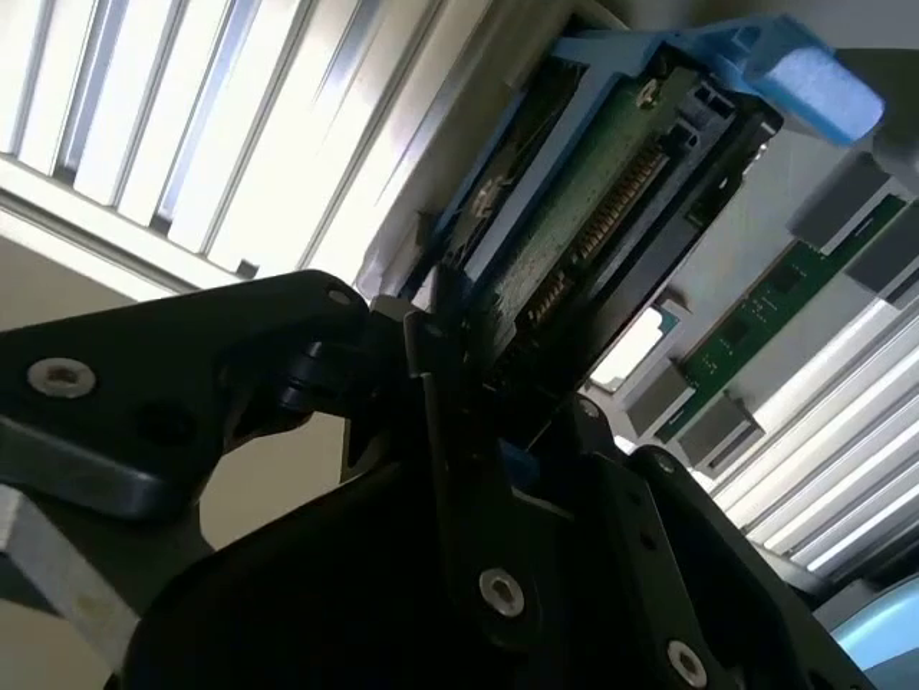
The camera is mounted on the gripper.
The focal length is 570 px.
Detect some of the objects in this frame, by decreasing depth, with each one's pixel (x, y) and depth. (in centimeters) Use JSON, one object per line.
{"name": "light blue plastic object", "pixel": [888, 628], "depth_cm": 32.0}
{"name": "green circuit board", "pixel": [803, 270], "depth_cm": 23.4}
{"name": "green circuit board", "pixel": [616, 135], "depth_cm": 11.9}

